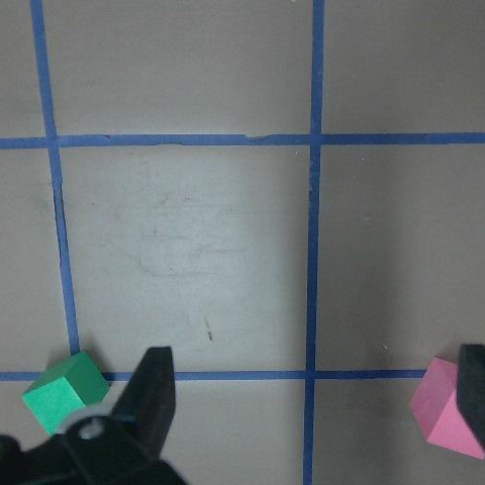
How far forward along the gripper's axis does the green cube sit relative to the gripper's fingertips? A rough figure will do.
Roughly 241 mm ahead of the tips.
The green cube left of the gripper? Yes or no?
Yes
